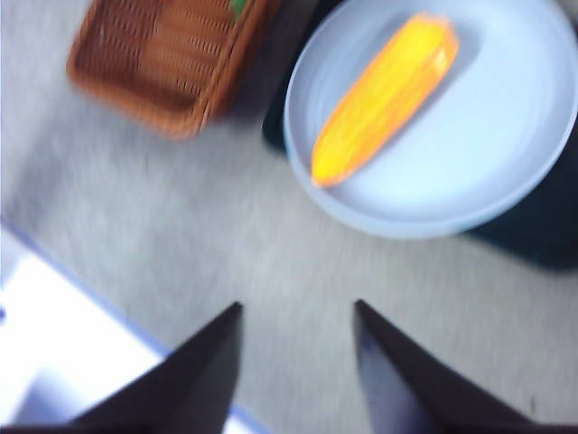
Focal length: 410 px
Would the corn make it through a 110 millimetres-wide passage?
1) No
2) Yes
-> 2) Yes
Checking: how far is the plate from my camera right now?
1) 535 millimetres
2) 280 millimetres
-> 2) 280 millimetres
